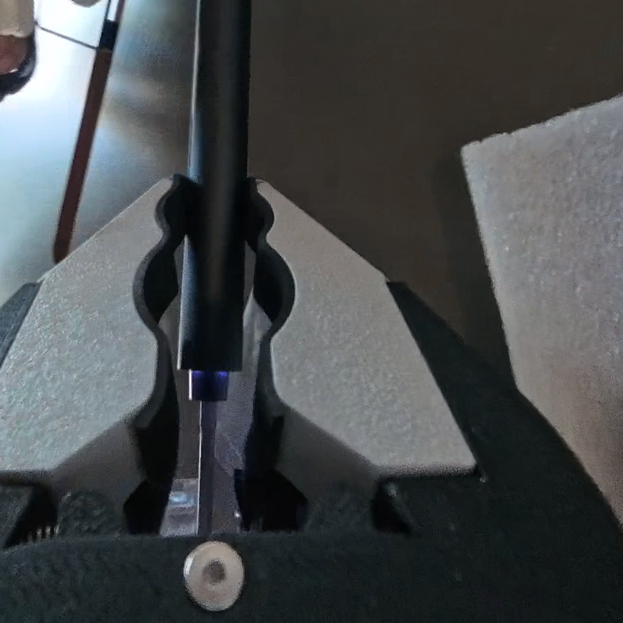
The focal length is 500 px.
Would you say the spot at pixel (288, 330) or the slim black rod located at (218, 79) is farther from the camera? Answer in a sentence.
Of the spot at pixel (288, 330) and the slim black rod located at (218, 79), the one with the larger depth is the slim black rod located at (218, 79).
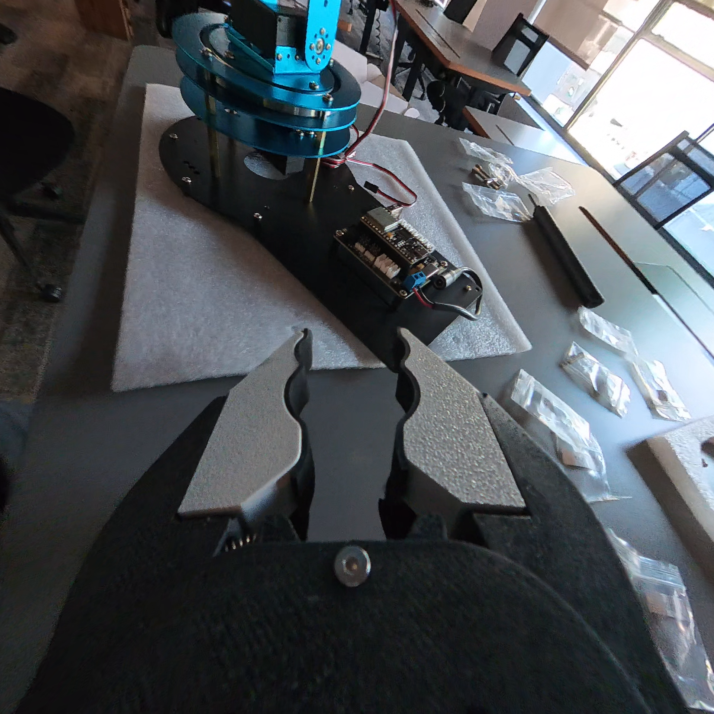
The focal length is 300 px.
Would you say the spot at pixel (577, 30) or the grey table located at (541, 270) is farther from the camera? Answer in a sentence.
Of the spot at pixel (577, 30) and the grey table located at (541, 270), the one with the larger depth is the spot at pixel (577, 30).
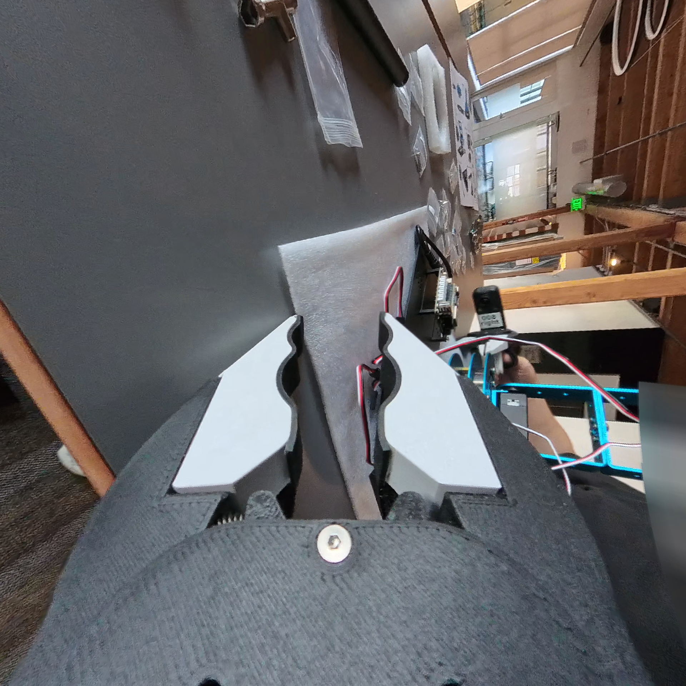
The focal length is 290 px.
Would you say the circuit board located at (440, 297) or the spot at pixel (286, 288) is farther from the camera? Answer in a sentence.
Of the circuit board located at (440, 297) and the spot at pixel (286, 288), the one with the larger depth is the circuit board located at (440, 297).
